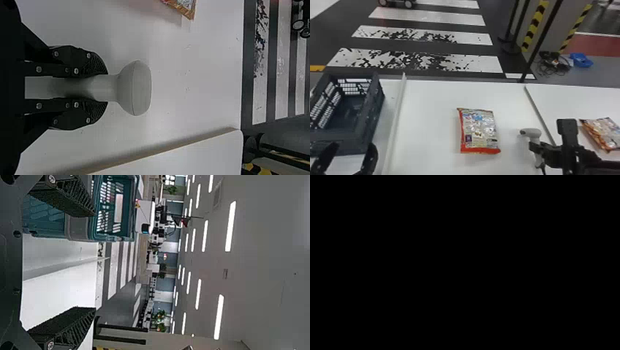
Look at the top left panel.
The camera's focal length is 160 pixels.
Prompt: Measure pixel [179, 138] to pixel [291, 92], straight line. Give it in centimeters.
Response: Roughly 351.5 cm.

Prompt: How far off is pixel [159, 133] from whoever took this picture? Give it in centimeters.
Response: Roughly 29.2 cm.

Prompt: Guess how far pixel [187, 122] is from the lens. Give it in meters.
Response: Roughly 0.332 m.

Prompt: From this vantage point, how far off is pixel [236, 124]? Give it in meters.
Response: Roughly 0.442 m.

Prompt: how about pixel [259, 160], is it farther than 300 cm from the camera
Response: No.

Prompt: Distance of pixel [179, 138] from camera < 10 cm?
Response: No.

